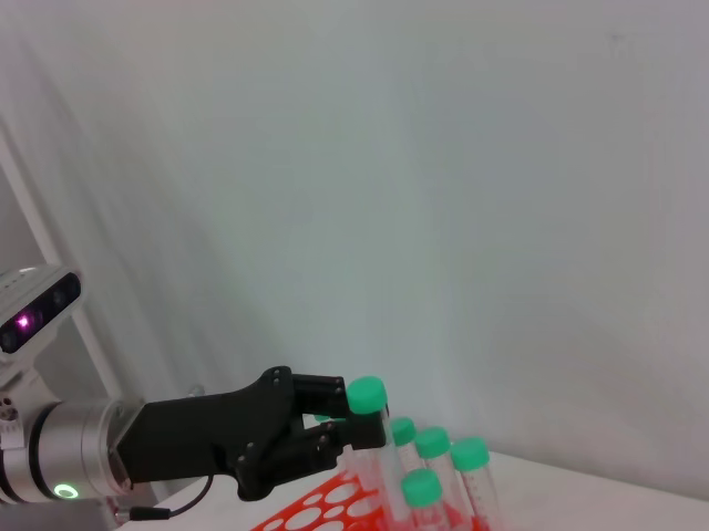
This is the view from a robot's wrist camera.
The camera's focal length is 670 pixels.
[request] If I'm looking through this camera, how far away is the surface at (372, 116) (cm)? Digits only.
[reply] 61.2
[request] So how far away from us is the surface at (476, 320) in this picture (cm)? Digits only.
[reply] 60.2
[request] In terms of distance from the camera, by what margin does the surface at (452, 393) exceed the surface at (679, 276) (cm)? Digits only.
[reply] 21.7
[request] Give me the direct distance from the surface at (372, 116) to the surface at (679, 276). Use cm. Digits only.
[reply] 29.6
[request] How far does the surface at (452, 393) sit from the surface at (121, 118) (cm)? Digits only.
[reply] 70.2
